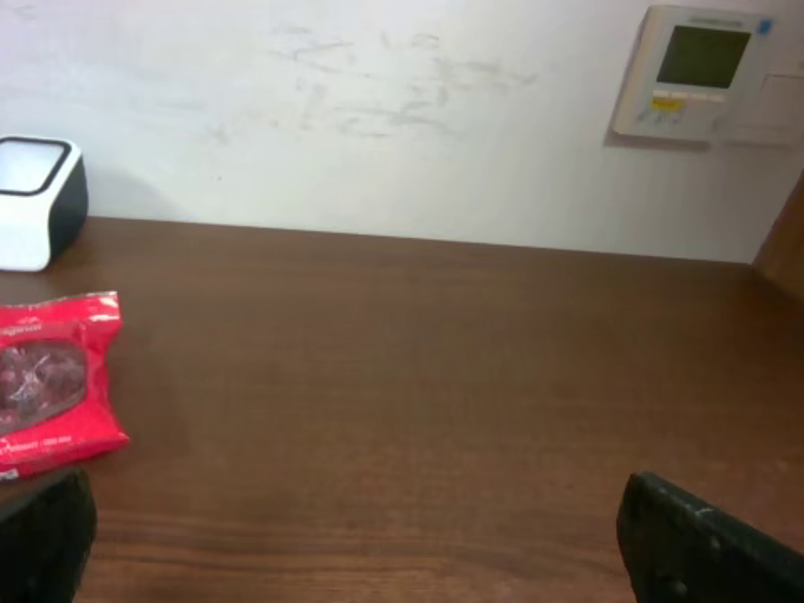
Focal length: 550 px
Query: What is the current distance between the fingertips and the packet located at (x=20, y=412), in cm? Leave out the unit.
Result: 27.3
